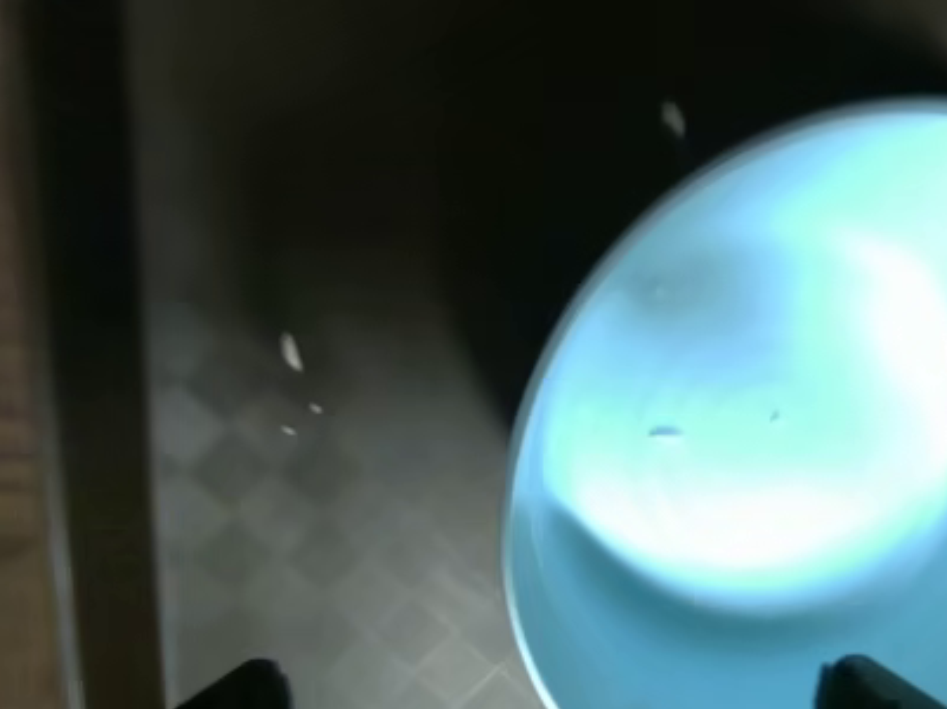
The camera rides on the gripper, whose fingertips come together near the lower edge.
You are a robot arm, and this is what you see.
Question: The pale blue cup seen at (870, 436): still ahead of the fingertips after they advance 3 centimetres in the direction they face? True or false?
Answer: true

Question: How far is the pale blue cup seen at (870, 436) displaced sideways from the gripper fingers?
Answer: right: 7.1 centimetres

